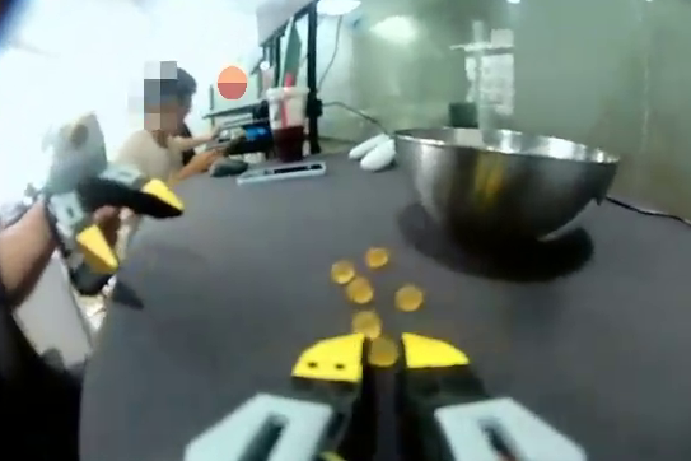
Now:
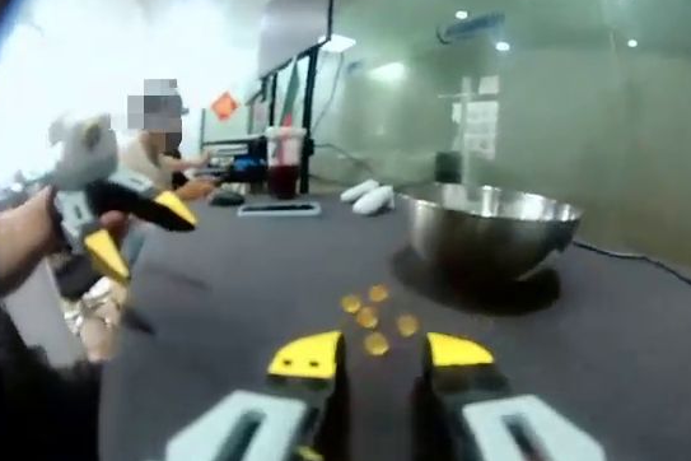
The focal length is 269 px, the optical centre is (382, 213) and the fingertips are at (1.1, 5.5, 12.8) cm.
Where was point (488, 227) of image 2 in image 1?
[507, 168]
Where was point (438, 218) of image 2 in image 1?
[447, 159]
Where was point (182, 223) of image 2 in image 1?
[171, 210]
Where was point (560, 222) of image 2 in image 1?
[595, 163]
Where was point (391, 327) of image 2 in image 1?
[389, 301]
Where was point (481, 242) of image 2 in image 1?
[499, 190]
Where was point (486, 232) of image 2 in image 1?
[505, 175]
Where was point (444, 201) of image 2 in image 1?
[455, 141]
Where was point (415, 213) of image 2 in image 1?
[420, 156]
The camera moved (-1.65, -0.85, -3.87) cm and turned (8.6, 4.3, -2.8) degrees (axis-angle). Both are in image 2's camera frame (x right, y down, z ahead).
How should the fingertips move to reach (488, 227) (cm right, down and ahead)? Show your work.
In image 1: (507, 168)
Lens distortion: small
With the camera's turn undone = (507, 168) rotated by (-8.6, -4.3, 2.8) degrees = (483, 215)
Parallax in y = 215 - 227 = -12 px
Pixels from centre = 215 - 213 = 2 px
Depth = (focal length * move down - pixels from centre * move ahead) / parallax = (269 * (-0.85) - 2 * (-3.87)) / (-12) = (-228.65 - (-7.74)) / (-12) = -220.91 / (-12) = 18.4 cm
Right of the camera ≈ 7.6 cm
Down from the camera ≈ 1.0 cm
Offset = (right, down, depth) - fingertips = (7.6, 1.0, 18.4) - (1.1, 5.5, 12.8) = (6.5, -4.5, 5.6) cm
If I closed now, would that point be between the fingertips? no
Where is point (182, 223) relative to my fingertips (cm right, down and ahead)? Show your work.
In image 1: (171, 210)
Lens distortion: too large to triangulate
Depth by eye ≈ 19.1 cm
Right of the camera ≈ -17.9 cm
Down from the camera ≈ 0.9 cm
Offset = (right, down, depth) - fingertips = (-17.9, 0.9, 19.1) - (1.1, 5.5, 12.8) = (-19.0, -4.6, 6.3) cm
If I closed now, would that point be between the fingertips? no
